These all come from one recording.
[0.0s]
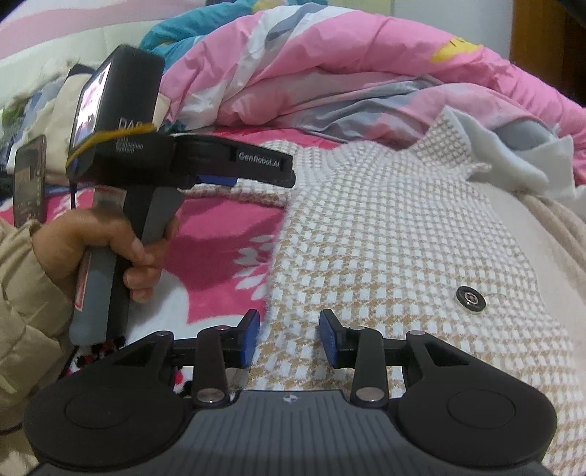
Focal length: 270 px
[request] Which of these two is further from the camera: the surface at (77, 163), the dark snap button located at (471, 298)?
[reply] dark snap button located at (471, 298)
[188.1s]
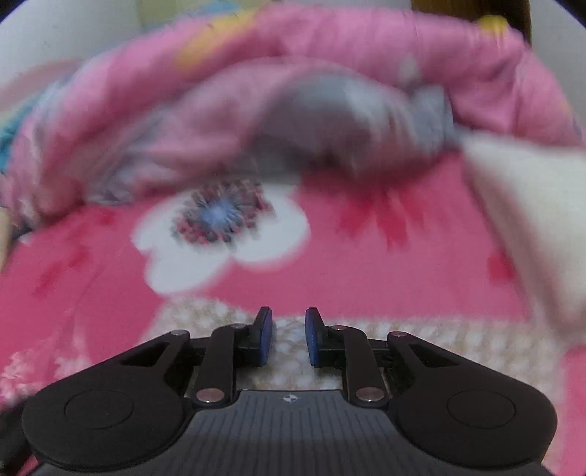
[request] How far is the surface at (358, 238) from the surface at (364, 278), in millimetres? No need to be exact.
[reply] 51
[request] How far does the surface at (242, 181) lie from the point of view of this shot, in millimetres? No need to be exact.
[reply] 370
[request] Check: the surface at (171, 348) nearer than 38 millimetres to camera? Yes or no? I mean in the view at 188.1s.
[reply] no
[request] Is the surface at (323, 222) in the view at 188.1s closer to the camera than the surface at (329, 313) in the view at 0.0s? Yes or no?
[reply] no
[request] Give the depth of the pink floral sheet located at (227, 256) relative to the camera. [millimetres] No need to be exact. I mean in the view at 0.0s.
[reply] 228
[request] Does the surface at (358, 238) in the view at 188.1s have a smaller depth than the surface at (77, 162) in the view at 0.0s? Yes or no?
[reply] no
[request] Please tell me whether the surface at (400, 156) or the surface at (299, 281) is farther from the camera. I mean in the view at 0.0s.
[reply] surface at (400, 156)
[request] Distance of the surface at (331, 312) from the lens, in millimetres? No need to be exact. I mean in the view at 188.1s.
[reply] 209
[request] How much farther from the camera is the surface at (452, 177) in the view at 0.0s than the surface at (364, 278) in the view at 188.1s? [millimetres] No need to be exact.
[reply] 107
